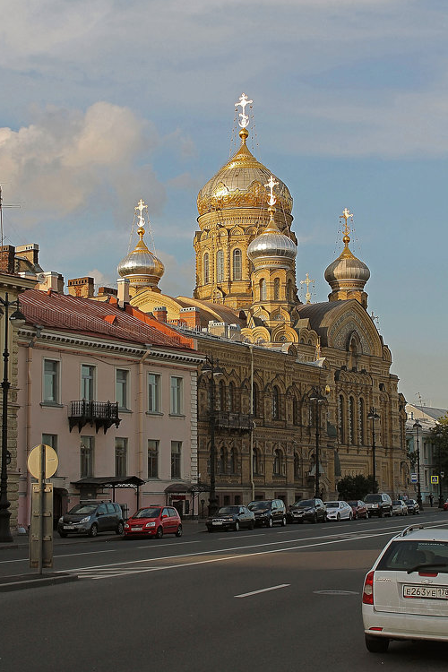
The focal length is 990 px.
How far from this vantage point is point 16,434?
39518mm

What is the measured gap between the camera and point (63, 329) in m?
43.1

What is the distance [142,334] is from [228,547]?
2305 centimetres

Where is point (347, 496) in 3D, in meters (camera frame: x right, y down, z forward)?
(9.60, 12.53, 76.92)

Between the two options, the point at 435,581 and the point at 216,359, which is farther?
the point at 216,359

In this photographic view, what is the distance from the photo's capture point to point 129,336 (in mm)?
47995

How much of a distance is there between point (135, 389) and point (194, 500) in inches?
385

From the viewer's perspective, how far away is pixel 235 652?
1076cm

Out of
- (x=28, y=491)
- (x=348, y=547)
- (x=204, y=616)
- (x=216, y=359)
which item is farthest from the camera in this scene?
(x=216, y=359)

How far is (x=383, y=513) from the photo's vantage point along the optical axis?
206ft

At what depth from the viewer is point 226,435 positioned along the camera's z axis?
6089 centimetres

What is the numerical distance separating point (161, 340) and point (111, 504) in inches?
550

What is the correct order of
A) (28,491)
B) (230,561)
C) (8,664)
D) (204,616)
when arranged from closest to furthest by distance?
1. (8,664)
2. (204,616)
3. (230,561)
4. (28,491)

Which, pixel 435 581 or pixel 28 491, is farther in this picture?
pixel 28 491

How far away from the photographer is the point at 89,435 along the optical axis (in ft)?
148

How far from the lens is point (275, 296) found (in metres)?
77.6

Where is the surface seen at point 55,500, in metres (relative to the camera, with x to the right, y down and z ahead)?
(-7.31, 7.11, 42.70)

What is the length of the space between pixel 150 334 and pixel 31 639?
1565 inches

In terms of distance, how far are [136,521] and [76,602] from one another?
68.7 ft

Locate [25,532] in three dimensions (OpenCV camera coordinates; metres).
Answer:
(-7.76, 7.69, 38.58)

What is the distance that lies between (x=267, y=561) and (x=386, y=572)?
12.8 meters

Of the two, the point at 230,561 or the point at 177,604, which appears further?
the point at 230,561

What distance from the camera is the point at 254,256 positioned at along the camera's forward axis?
7902cm
